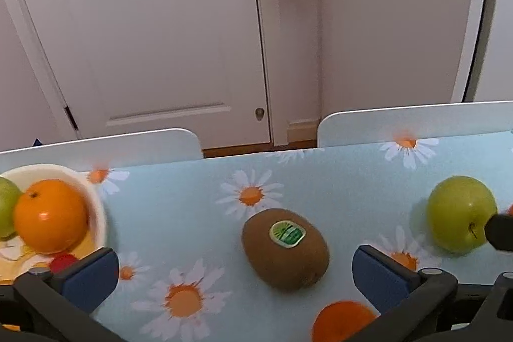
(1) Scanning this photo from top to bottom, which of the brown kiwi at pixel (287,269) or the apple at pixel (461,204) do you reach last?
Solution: the brown kiwi
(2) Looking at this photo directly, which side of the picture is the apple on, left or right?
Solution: right
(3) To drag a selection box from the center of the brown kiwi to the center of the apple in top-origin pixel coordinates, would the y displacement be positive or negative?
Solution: negative
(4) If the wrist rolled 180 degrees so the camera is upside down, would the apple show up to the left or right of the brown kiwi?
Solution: left
